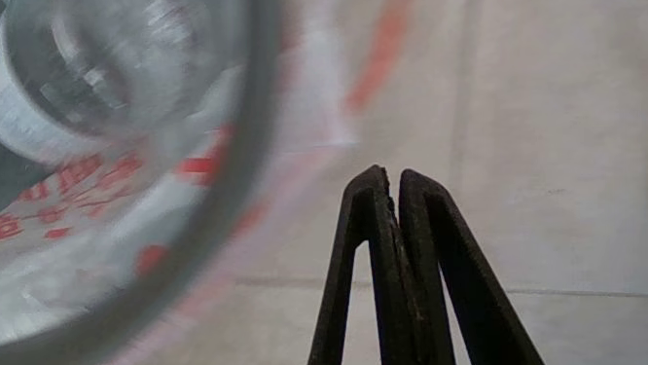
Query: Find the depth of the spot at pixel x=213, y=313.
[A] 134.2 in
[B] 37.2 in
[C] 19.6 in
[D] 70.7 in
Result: C
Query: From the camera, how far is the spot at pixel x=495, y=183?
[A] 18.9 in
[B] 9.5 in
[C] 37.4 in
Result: A
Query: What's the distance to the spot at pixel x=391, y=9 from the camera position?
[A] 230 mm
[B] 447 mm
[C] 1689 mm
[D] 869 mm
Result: B
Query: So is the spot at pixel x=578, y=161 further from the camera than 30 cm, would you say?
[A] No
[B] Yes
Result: B
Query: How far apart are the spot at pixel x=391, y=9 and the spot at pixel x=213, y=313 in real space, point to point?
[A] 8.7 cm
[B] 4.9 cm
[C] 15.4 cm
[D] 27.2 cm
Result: D
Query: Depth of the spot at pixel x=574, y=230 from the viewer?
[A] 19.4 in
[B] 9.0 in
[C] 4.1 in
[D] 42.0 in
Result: A
